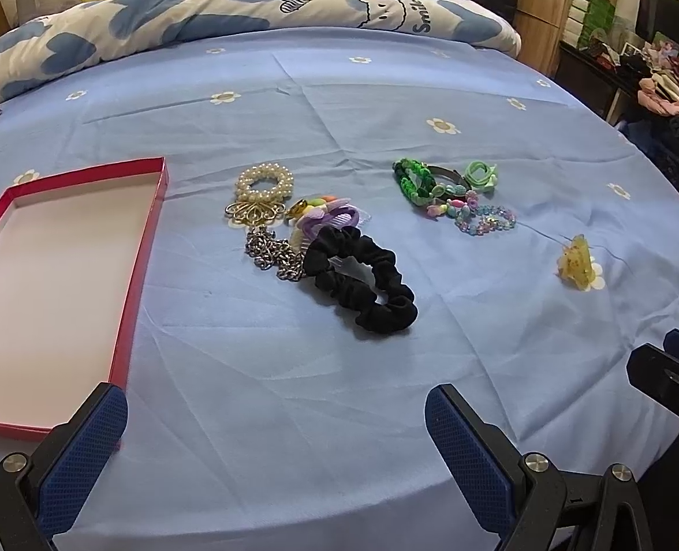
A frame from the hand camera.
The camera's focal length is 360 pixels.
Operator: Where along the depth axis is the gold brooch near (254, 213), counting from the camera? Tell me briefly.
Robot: The depth is 30.8 centimeters.
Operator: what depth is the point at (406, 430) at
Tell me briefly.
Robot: 18.7 centimeters, roughly.
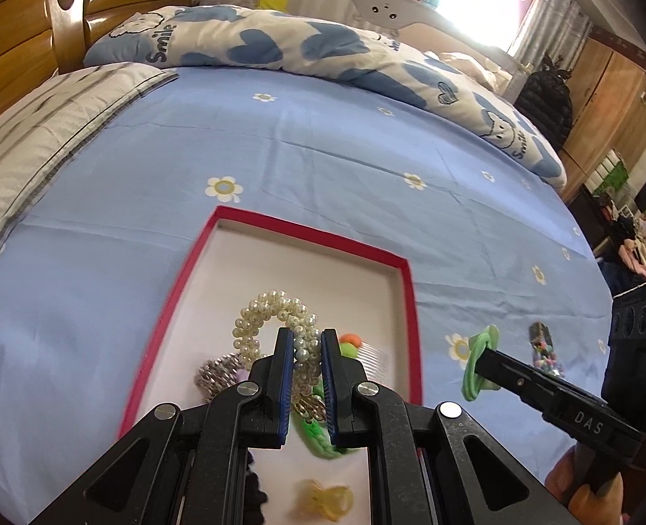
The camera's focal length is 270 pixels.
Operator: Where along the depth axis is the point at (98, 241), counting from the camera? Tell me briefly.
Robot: The depth is 21.3 centimeters.
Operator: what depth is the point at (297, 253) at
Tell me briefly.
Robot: 28.3 centimeters, roughly.
